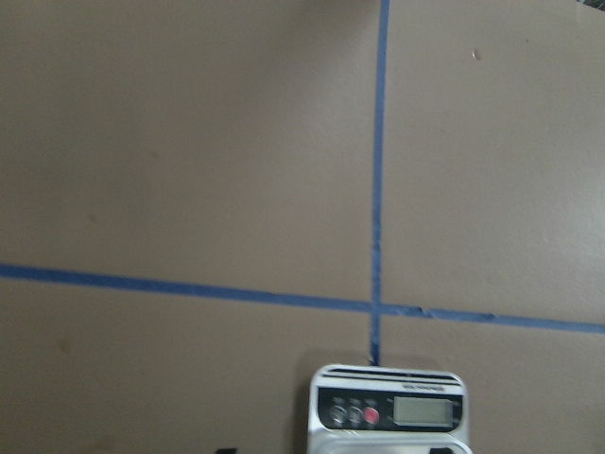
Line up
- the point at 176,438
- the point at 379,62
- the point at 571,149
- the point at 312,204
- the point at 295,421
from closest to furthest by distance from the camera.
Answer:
the point at 176,438 → the point at 295,421 → the point at 312,204 → the point at 379,62 → the point at 571,149

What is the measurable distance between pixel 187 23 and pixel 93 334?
28.1 centimetres

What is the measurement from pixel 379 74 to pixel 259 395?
328mm

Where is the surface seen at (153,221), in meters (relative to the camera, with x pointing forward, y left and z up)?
(0.364, 0.124, 0.007)

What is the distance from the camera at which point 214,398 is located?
354mm

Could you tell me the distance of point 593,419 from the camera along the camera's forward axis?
458 mm

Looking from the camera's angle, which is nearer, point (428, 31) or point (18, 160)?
point (18, 160)

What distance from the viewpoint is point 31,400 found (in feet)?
1.051

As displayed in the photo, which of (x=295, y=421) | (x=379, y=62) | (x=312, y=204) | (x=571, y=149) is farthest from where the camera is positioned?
(x=571, y=149)

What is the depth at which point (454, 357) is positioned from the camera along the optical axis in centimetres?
42.3

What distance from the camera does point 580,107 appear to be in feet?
1.719

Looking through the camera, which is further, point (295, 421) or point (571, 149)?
point (571, 149)

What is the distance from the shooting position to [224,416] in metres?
0.354

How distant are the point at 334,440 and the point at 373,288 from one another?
0.135 metres

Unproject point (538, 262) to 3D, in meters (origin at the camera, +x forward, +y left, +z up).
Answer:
(0.470, -0.252, -0.035)

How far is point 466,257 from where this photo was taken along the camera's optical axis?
44.5 centimetres

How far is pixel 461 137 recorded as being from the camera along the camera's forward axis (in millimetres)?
466

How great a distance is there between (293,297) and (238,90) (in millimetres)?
195

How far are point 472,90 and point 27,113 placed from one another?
42.9 centimetres

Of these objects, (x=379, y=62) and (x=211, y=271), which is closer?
(x=211, y=271)

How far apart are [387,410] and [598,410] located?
0.261m

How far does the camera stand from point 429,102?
0.460 metres

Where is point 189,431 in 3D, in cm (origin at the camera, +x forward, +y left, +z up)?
(34.5, 8.9, -15.9)
